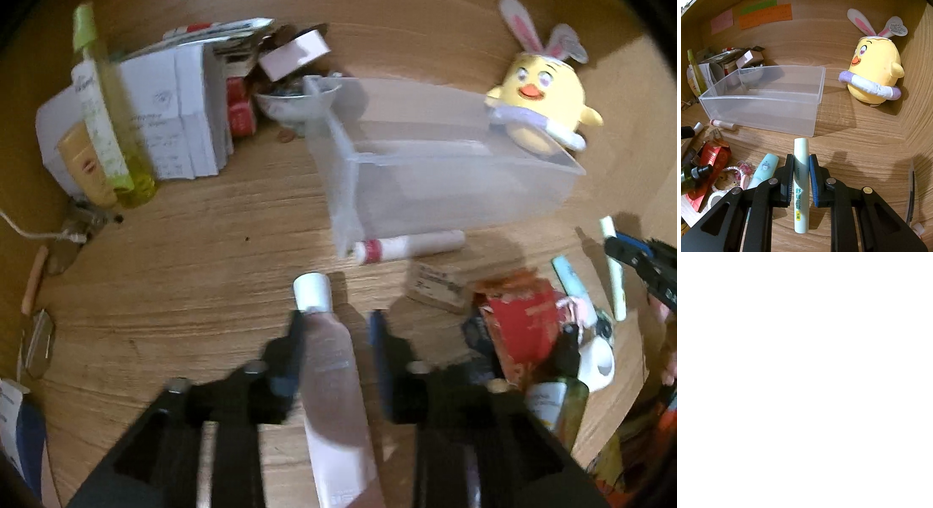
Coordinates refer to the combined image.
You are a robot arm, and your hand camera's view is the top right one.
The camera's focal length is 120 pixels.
**Question:** Find which of point <843, 102> and the pale green stick tube located at <801, 186> lies farther from the camera. Tell me briefly.
**Answer:** The farther one is point <843, 102>.

**Question:** How much distance separates the camera from the wooden desk located at <869, 139>? Tell me briefly.
**Answer:** I'd say 0.198 metres.

**Question:** Depth estimate for point <889, 184>, please. Tell me briefly.
**Answer:** About 0.134 metres from the camera.

**Question:** Which is closer to the camera if you compare point <824, 85> and point <860, 70>? Tell me briefly.
**Answer:** Point <860, 70> is in front.

**Question:** Find the distance between point <792, 89> and the camera. Tell me briefly.
**Answer:** Approximately 0.314 metres.

**Question:** how far away is point <724, 74> from the camera in this shot
Tell me briefly.
**Answer:** Estimated at 0.316 metres.

**Question:** From this vantage point, how far off is point <841, 103>? Tell me briefly.
**Answer:** 0.280 metres.

